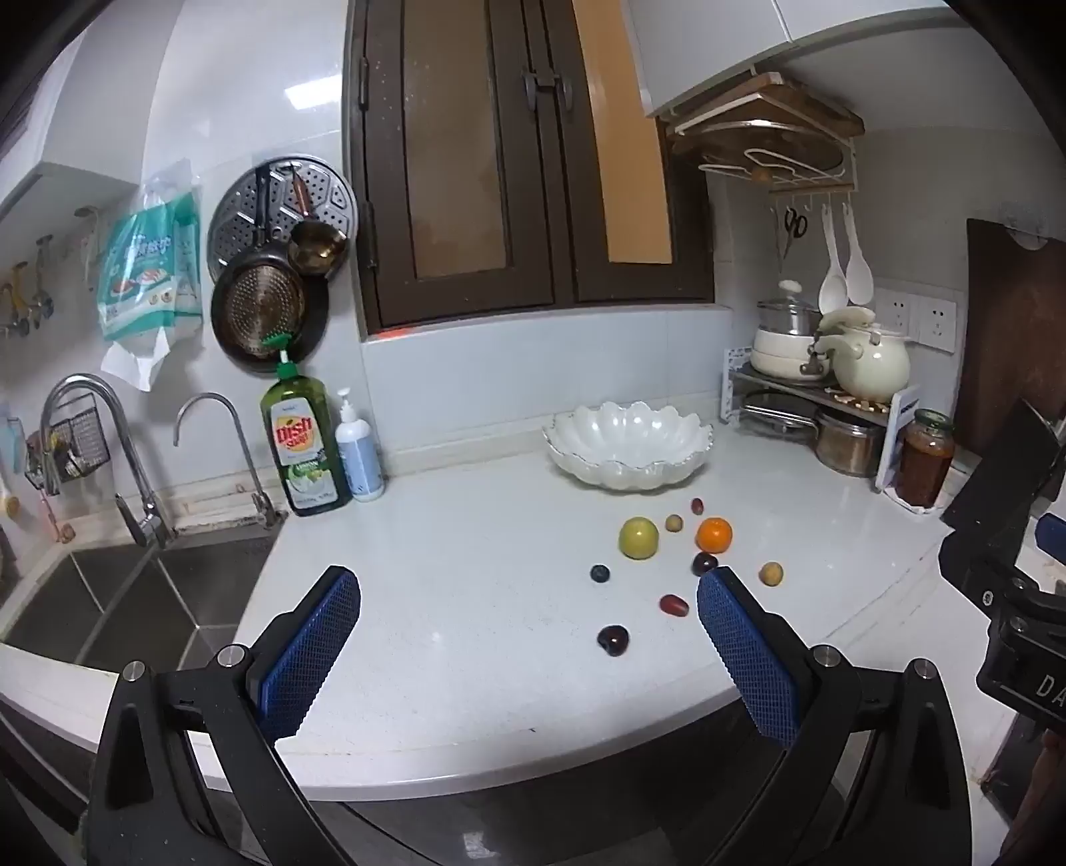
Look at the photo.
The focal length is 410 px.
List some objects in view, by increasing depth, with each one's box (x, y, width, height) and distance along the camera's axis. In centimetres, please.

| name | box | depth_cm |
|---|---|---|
| dark purple cherry | [597, 625, 33, 32] | 33.4 |
| black frying pan | [211, 164, 117, 210] | 53.0 |
| green dish soap bottle | [261, 334, 89, 182] | 55.3 |
| white pump bottle | [335, 388, 49, 114] | 60.8 |
| white scalloped bowl | [544, 402, 168, 89] | 75.4 |

